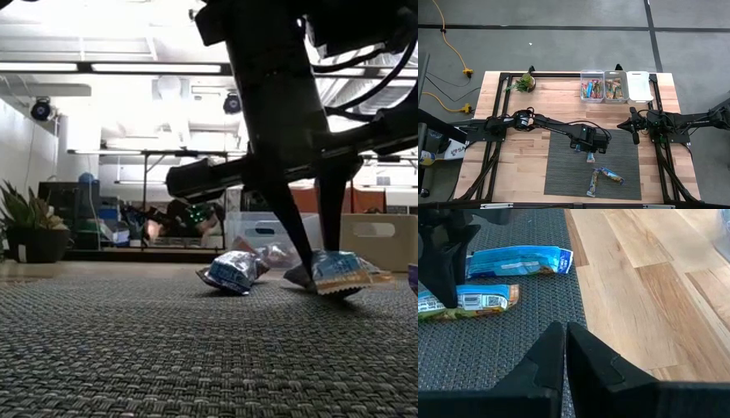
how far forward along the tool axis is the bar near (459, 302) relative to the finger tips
about 5.8in
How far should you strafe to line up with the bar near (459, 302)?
left 3.5in
